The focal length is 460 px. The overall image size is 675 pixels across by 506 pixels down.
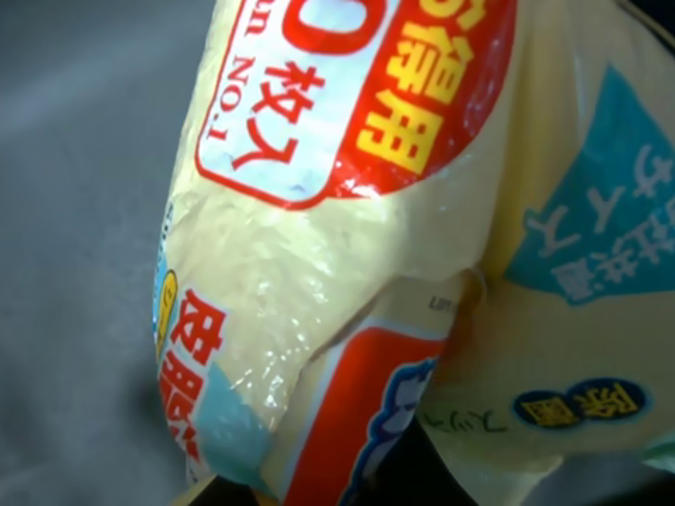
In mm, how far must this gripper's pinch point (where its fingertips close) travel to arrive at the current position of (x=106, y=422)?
64

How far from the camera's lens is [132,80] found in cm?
10.1

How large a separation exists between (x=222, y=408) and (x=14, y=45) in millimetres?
91

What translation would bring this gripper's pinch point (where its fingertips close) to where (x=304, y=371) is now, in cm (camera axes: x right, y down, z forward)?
(-0.1, -1.7, -3.1)

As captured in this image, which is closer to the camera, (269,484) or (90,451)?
(269,484)

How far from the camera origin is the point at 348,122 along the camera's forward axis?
6.3 cm

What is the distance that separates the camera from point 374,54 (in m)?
0.06

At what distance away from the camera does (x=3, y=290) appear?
112 mm

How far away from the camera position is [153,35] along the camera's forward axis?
3.89 inches

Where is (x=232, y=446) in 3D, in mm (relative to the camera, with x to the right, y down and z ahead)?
(-16, 29, 68)

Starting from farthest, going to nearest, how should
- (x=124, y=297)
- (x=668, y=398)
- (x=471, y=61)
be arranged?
(x=124, y=297), (x=668, y=398), (x=471, y=61)

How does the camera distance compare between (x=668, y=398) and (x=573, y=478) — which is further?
(x=573, y=478)

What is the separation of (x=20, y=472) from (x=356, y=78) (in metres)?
0.14

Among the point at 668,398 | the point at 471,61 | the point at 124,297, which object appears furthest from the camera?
the point at 124,297

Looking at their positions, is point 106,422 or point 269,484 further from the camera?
point 106,422

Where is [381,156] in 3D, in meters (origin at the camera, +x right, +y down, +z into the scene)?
(0.006, -0.013, 0.063)

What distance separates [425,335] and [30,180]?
99 millimetres

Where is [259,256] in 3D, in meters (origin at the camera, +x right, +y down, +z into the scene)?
(-0.011, 0.001, 0.067)

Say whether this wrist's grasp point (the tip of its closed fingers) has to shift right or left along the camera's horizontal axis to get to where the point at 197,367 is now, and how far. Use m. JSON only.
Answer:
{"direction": "left", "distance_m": 0.019}

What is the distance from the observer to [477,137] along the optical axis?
6.3 cm

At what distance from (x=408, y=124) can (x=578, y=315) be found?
46 millimetres

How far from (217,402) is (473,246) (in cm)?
4.5

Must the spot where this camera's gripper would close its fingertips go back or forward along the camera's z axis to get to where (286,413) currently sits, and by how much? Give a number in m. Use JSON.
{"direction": "back", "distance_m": 0.030}

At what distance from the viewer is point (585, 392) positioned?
8.4 centimetres

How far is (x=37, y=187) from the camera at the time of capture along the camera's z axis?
0.350ft

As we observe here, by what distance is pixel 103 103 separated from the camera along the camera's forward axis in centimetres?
10.2

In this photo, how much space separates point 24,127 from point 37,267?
34mm
